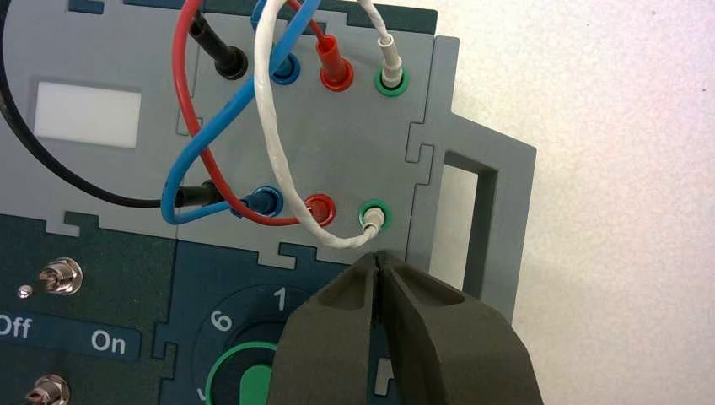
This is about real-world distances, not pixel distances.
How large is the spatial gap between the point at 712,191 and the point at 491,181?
17.8 centimetres

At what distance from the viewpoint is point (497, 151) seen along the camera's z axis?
0.477 feet

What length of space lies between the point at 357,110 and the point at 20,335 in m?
0.18

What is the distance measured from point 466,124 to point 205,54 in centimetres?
11.4

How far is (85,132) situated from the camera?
0.16m

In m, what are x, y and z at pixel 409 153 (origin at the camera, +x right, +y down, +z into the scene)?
(0.023, -0.021, 0.147)

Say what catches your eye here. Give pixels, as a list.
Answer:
- white wire (281, 152)

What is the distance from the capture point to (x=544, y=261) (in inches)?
9.01

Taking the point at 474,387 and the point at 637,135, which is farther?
the point at 637,135

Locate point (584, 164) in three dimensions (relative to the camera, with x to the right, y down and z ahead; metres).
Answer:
(0.147, -0.025, 0.225)

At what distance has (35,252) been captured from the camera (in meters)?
0.16

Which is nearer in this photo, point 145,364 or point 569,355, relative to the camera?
point 145,364

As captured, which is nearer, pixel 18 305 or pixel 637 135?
pixel 18 305

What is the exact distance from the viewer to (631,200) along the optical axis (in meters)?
0.22

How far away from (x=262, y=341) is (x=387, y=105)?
10.6 centimetres

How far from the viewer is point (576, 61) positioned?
223mm

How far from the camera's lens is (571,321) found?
229mm

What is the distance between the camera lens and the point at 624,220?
0.22 m
